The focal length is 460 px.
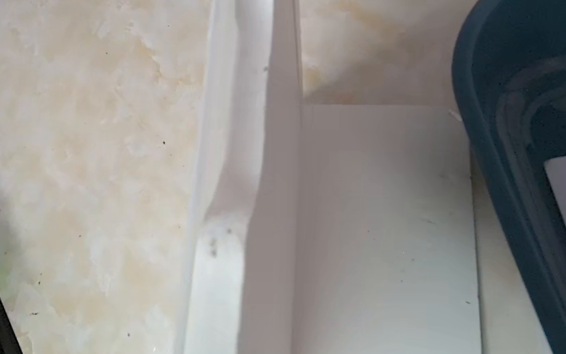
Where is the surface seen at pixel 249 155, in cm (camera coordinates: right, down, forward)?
(-0.7, -0.4, 8.5)

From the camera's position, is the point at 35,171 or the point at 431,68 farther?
the point at 35,171

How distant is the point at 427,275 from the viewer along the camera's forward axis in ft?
0.872

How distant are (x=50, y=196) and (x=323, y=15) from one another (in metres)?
0.262

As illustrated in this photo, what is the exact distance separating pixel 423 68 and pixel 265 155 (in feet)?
0.762

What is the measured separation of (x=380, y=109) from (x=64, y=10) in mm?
327

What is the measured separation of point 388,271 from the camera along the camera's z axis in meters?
0.271

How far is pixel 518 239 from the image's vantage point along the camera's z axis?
0.191 meters

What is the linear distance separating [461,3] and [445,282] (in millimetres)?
158

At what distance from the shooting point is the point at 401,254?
271mm

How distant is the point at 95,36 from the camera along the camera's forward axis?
0.401 meters

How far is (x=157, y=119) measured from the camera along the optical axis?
1.162ft

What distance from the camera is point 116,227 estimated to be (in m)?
0.341

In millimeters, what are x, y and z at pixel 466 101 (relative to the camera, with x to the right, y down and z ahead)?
(77, -31, 211)

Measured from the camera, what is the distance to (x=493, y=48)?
0.232 metres

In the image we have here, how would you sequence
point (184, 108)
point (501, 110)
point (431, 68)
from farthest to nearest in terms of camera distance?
point (184, 108), point (431, 68), point (501, 110)

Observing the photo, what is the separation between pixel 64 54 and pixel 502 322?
39.5 centimetres

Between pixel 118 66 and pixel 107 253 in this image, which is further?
pixel 118 66

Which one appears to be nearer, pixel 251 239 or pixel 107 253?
pixel 251 239

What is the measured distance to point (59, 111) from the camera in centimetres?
39.4

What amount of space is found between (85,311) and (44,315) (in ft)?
0.141

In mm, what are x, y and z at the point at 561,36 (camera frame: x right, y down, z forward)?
(136, -66, 251)

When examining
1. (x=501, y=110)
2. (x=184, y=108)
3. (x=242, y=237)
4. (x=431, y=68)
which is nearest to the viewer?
(x=242, y=237)
